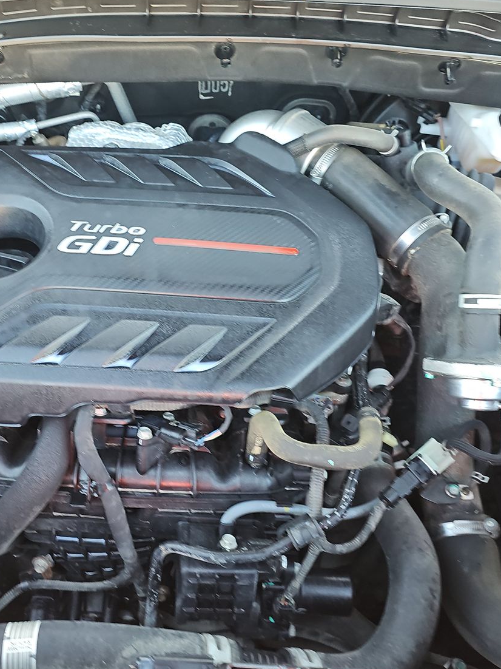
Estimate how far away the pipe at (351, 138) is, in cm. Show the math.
Edges: (284, 144), (398, 142)
True size: about 13.0 cm
Size in pixels = sqrt((398 - 284)^2 + (144 - 142)^2) = 114 px
Focal length: about 640 px
Distance from the camera = focal length * true size / size in pixels = 640 * 13.0 / 114 = 73.0 cm
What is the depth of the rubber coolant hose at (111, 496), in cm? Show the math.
Edges: (82, 407), (127, 584)
True size: about 19.0 cm
Size in pixels = sqrt((127 - 82)^2 + (584 - 407)^2) = 183 px
Distance from the camera = focal length * true size / size in pixels = 640 * 19.0 / 183 = 66.4 cm
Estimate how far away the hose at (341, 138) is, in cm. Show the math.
Edges: (284, 144), (398, 141)
True size: about 13.1 cm
Size in pixels = sqrt((398 - 284)^2 + (144 - 141)^2) = 114 px
Distance from the camera = focal length * true size / size in pixels = 640 * 13.1 / 114 = 73.5 cm
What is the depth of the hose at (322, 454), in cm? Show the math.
Edges: (246, 442), (382, 437)
True size: about 13.2 cm
Size in pixels = sqrt((382 - 246)^2 + (442 - 437)^2) = 136 px
Distance from the camera = focal length * true size / size in pixels = 640 * 13.2 / 136 = 62.1 cm
